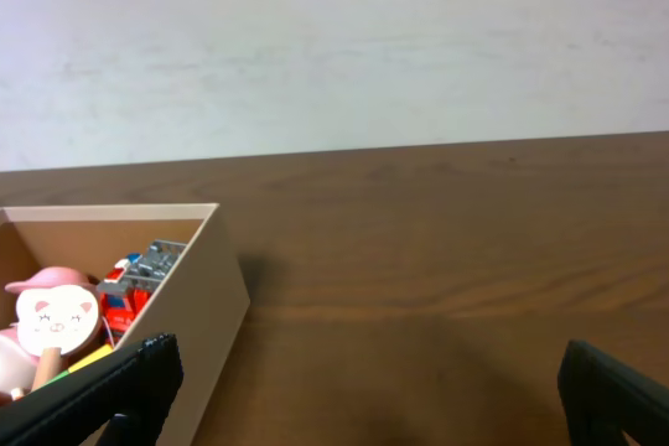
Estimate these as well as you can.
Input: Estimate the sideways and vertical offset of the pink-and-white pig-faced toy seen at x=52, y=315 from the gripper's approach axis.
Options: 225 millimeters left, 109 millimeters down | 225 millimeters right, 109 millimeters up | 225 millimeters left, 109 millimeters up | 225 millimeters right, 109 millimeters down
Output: 225 millimeters left, 109 millimeters down
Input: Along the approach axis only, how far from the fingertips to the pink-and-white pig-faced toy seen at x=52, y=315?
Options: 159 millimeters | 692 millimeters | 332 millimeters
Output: 159 millimeters
